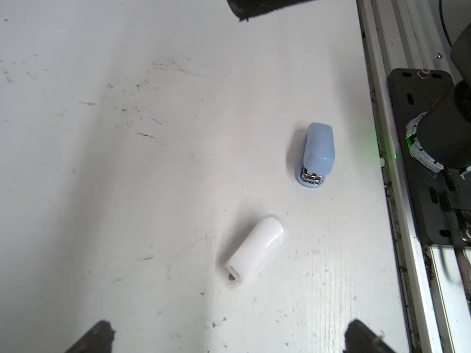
If the gripper slid straight sideways into the light-blue stapler at (x=317, y=155), which side of the light-blue stapler at (x=317, y=155), as the camera sees it, would not take the hit, left or right?
right
Seen from the wrist camera, if the light-blue stapler at (x=317, y=155) were carried over to a box held by the gripper, which way would the light-blue stapler at (x=317, y=155) move, left or right?
left
If detections are sorted by top-left-origin y in descending order, which comes first, the light-blue stapler at (x=317, y=155) or the white stapler at (x=254, y=250)?
the white stapler
